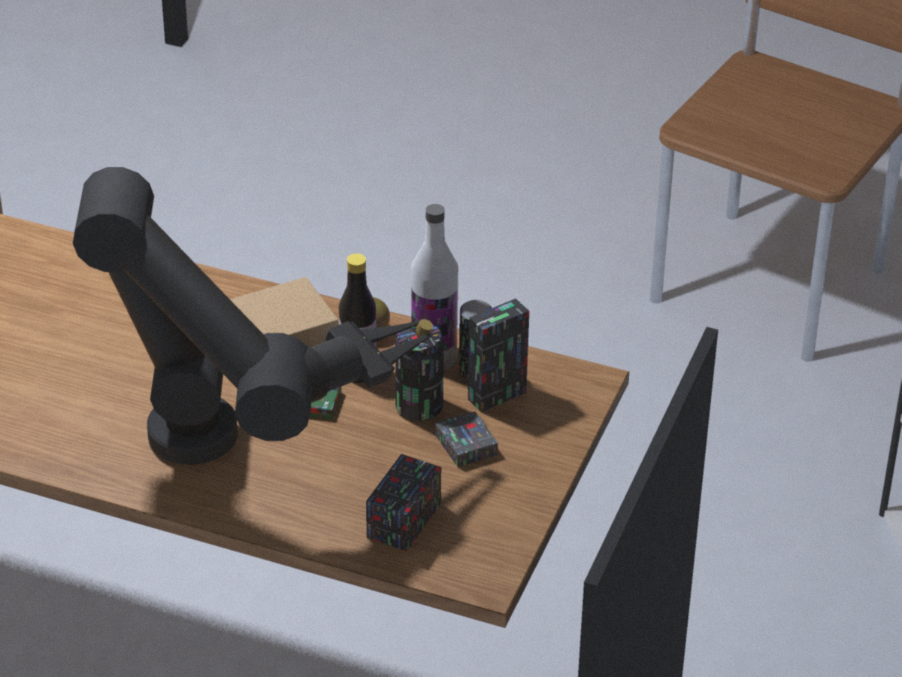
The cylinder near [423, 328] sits 12 ft from the camera.
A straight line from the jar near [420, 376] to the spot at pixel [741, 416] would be 5 ft long.
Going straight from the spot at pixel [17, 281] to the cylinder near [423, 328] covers 3 ft.
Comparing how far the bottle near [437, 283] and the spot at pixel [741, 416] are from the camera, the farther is the spot at pixel [741, 416].
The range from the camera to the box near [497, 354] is 13 ft.
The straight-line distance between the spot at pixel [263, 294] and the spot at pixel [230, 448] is 1 ft.
